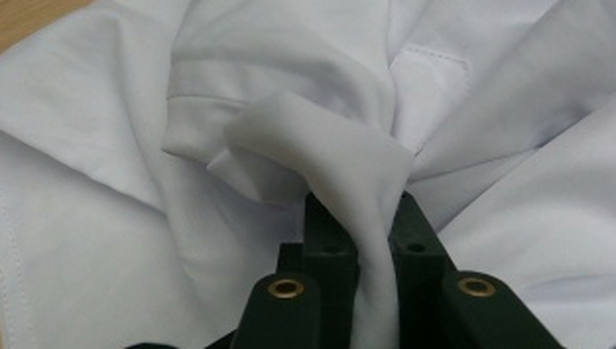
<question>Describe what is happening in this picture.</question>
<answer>A dark gripper is pinching a fold of white cloth between its two jaws. The rest of the cloth lies rumpled around it, with some stitching visible. A bit of a brown, wood-like surface shows in the upper left corner.</answer>
<question>Depth check: which is nearer the camera, the spot at pixel column 408, row 62 or the spot at pixel column 361, row 164?</question>
<answer>The spot at pixel column 361, row 164</answer>
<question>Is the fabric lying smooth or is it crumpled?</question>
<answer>Crumpled, with loose folds</answer>
<question>Tell me the distance from the viewpoint to the stitched hem at column 0, row 247. Roughly is fine. Write numbers in words.</question>
<answer>Five inches</answer>
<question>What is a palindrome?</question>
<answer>A palindrome is a word or phrase that reads the same forwards and backwards, such as "level".</answer>
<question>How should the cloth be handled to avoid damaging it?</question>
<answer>Hold it with a gentle, steady grip and lift slowly so the fabric doesn't snag or pull at the seams.</answer>
